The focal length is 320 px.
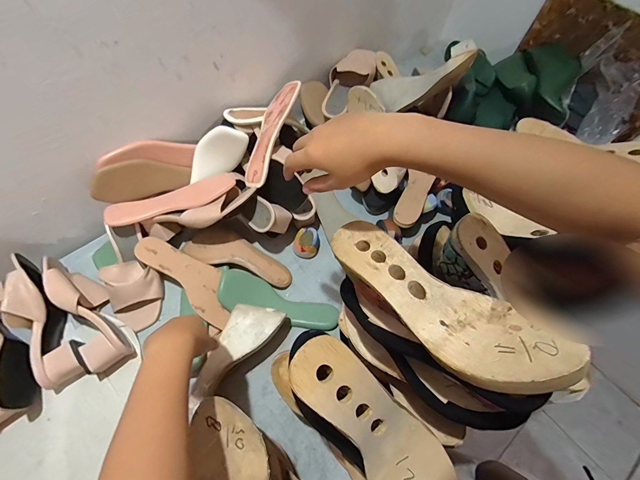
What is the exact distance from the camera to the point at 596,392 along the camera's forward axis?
1207 mm

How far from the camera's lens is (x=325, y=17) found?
67.4 cm

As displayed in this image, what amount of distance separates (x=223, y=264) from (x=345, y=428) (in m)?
0.423

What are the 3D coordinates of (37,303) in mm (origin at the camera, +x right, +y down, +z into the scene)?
(-474, 106, 538)

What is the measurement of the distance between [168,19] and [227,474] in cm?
59.8

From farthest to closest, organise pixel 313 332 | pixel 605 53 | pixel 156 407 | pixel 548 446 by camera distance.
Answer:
1. pixel 548 446
2. pixel 605 53
3. pixel 313 332
4. pixel 156 407

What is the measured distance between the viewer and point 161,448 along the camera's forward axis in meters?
0.238

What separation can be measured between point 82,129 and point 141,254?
0.736ft

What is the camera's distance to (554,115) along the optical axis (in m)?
0.739

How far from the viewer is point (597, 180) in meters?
0.229

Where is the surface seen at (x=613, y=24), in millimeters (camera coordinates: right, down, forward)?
(641, -470, 699)

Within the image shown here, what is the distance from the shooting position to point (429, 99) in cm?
78.0

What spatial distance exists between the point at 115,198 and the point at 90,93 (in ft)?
0.606

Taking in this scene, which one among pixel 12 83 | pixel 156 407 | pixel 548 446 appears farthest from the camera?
pixel 548 446

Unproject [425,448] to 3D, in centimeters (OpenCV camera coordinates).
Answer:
(10.8, 21.5, 33.0)

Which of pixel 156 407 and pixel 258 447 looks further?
pixel 258 447

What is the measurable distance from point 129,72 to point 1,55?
14.8 cm

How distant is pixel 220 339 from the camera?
1.720 ft

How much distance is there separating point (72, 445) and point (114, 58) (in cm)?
60.4

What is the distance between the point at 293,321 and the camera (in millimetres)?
603

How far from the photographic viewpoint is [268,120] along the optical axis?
0.641m

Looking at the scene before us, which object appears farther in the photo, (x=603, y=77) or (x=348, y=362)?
(x=603, y=77)

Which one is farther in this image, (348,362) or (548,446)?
(548,446)
